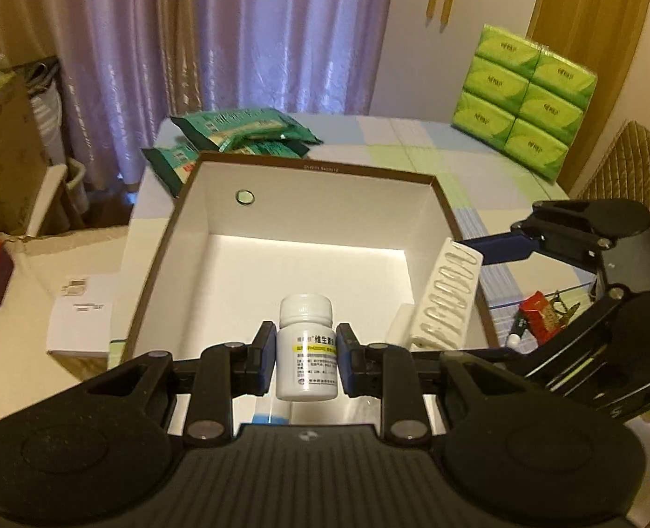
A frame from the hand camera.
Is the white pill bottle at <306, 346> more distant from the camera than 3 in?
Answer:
Yep
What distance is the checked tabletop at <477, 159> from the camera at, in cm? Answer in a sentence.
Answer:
The camera sees the checked tabletop at <477, 159> at a depth of 62.4 cm.
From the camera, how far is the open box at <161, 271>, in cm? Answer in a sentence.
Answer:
Seen from the camera, the open box at <161, 271> lies at a depth of 23.7 cm.
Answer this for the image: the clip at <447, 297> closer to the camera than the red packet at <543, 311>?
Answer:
Yep
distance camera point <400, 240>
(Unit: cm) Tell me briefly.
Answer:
The distance between the lens and point <400, 240> is 41.4 cm.
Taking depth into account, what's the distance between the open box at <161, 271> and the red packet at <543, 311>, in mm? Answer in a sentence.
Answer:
The red packet at <543, 311> lies at a distance from the open box at <161, 271> of about 411 mm.
